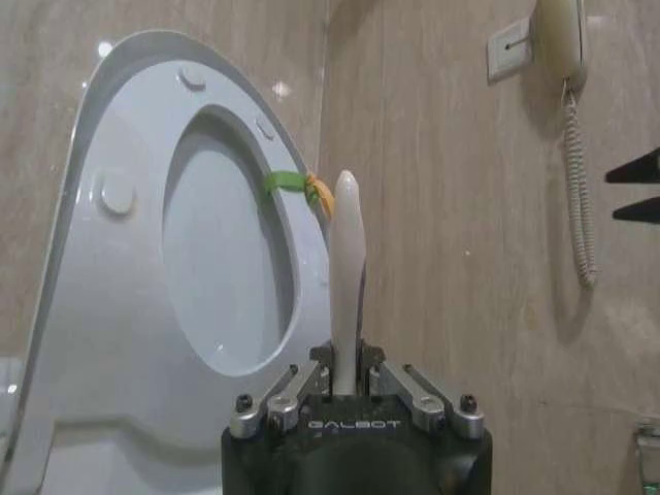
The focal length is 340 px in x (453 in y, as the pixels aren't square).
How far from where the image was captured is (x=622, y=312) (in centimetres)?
55.2

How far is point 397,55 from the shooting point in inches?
39.27

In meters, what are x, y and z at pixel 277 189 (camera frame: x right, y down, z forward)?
(-0.090, -0.076, 0.563)

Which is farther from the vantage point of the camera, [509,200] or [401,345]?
[401,345]

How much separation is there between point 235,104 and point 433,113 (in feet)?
1.76

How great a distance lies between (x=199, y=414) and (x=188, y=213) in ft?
0.70

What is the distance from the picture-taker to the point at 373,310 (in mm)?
888

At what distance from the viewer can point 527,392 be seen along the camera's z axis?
0.62m

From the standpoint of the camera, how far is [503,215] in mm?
710

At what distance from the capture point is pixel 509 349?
65.4 cm

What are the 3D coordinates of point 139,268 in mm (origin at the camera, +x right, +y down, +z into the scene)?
(-202, 15, 353)

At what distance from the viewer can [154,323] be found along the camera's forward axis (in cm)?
35.4

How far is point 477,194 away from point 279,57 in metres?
0.68

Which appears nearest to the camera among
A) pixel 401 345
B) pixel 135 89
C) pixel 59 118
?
pixel 135 89

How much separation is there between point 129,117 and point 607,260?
29.89 inches

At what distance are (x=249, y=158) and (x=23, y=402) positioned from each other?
14.88 inches

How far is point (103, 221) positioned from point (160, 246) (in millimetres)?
55

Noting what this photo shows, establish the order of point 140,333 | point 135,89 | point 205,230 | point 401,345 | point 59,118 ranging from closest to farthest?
1. point 140,333
2. point 135,89
3. point 205,230
4. point 59,118
5. point 401,345

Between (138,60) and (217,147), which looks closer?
(138,60)

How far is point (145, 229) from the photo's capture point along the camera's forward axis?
0.37m

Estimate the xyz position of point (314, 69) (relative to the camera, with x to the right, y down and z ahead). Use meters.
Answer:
(-0.061, -0.475, 1.179)

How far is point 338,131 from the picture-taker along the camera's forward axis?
110.8 cm

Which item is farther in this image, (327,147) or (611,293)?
(327,147)
